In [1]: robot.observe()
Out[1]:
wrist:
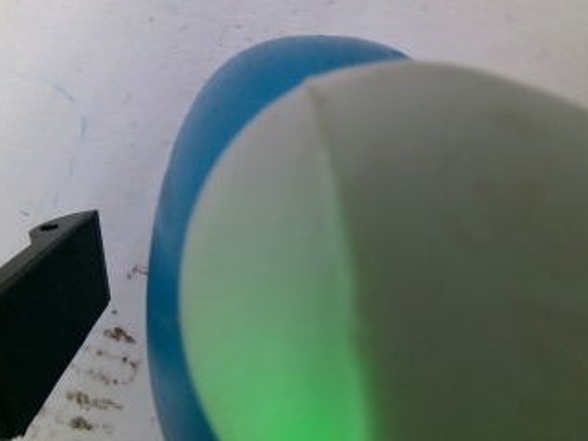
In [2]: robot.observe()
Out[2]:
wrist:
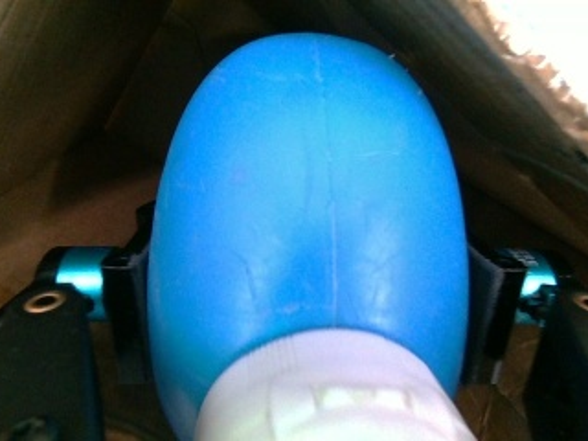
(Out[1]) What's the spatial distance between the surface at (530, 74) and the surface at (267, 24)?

6.3 inches

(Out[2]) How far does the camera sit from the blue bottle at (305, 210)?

2.4 inches

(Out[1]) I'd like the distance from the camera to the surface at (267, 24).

9.4 inches

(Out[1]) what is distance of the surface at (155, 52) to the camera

9.0 inches

